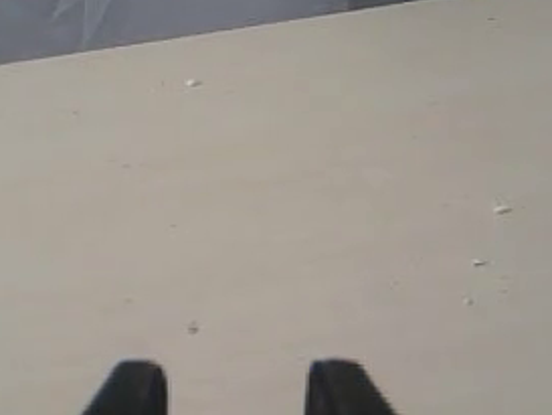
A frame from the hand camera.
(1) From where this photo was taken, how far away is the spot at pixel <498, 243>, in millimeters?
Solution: ~459 mm.
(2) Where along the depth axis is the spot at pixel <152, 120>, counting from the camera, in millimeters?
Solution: ~586 mm.
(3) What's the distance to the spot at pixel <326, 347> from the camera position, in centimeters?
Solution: ~40.8 cm.
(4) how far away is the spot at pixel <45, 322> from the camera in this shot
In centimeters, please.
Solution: ~43.2 cm.
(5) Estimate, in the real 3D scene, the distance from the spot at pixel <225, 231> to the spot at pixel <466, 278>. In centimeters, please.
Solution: ~11.7 cm.
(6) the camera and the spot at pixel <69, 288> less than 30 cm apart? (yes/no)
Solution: No.
